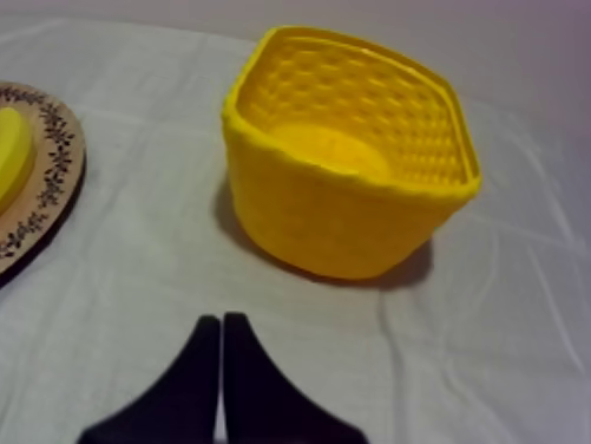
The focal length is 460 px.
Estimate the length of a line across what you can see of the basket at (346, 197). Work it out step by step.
True size ≈ 16.2 cm
Edge pixels: (225, 100), (452, 213)
Size in pixels = √((452 − 225)² + (213 − 100)²) = 254 px
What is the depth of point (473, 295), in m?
0.35
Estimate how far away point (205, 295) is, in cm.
31.2
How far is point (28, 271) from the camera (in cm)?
30.1
